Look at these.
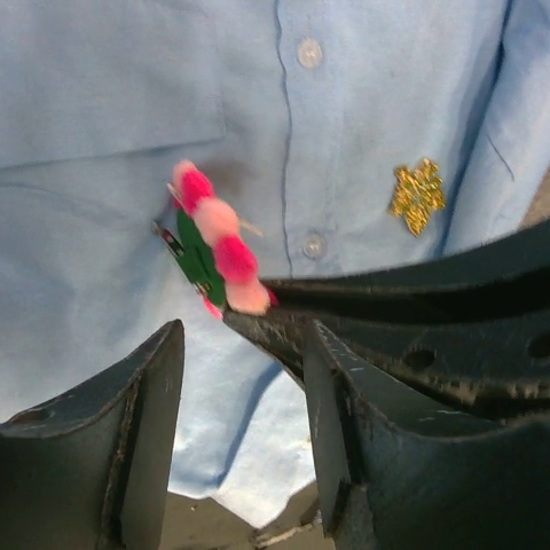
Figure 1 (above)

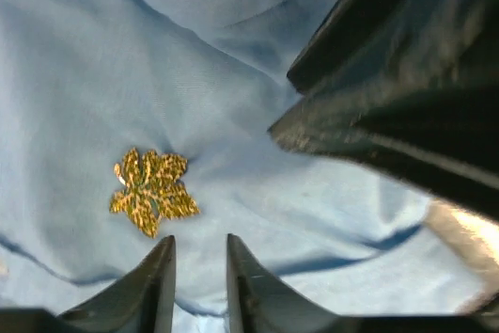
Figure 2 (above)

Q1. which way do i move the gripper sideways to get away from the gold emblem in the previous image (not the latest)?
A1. left

